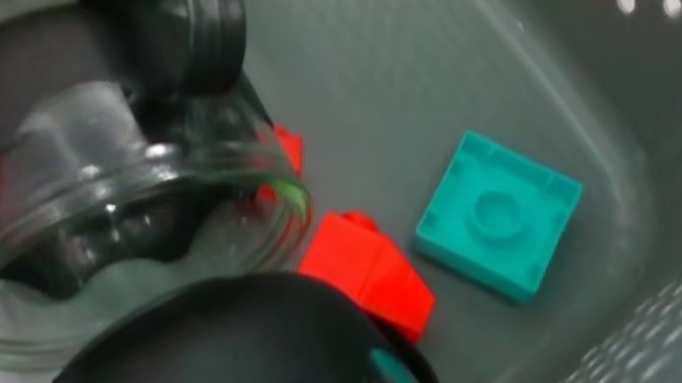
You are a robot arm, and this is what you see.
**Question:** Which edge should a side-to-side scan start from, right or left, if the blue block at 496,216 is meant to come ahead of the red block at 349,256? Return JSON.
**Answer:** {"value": "right"}

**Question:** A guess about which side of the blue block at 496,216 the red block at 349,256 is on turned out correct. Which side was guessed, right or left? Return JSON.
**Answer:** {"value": "left"}

